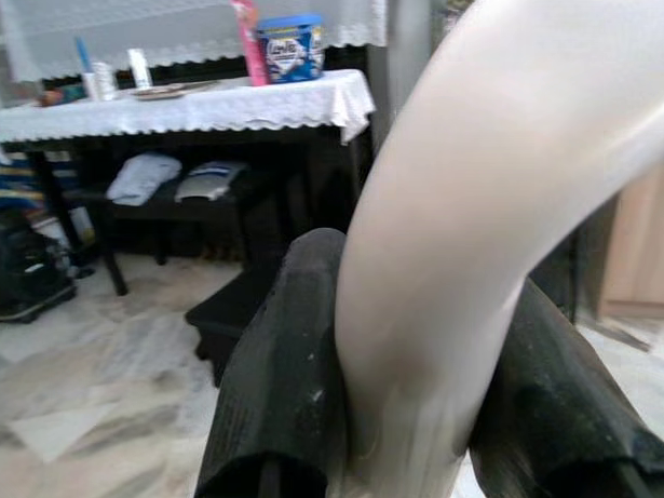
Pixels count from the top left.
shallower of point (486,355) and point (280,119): point (486,355)
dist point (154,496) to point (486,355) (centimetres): 113.9
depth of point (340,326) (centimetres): 6.0
